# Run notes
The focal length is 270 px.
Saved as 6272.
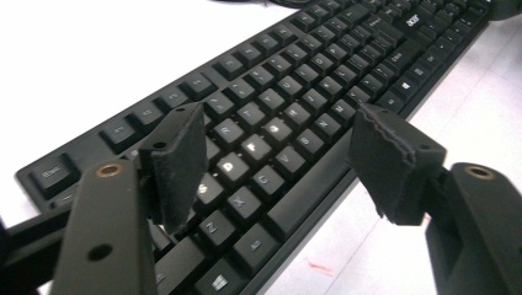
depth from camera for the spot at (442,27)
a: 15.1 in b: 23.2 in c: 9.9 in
c
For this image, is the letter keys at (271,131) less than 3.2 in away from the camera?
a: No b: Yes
a
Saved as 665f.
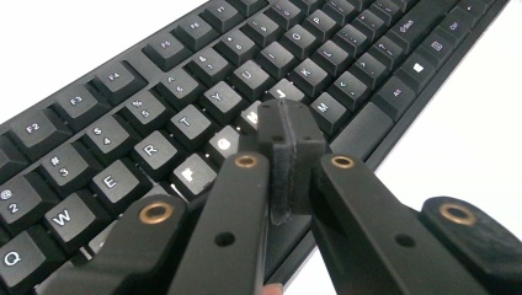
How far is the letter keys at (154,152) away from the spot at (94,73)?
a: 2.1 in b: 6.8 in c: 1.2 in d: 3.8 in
a
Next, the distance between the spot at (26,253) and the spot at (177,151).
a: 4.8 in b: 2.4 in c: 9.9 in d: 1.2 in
b
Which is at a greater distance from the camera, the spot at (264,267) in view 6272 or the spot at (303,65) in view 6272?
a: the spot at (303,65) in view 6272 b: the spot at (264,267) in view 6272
a
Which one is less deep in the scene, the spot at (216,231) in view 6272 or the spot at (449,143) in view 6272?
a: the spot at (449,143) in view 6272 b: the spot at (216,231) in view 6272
b
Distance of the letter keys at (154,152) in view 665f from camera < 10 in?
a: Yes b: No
a
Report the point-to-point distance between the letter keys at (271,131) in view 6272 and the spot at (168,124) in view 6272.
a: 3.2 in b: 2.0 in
a
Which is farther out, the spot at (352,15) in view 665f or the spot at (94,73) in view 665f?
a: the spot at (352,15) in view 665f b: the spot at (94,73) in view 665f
a
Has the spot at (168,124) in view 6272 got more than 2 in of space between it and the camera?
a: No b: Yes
b
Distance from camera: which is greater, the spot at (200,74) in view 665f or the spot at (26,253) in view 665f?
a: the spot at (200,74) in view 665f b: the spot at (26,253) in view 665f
a
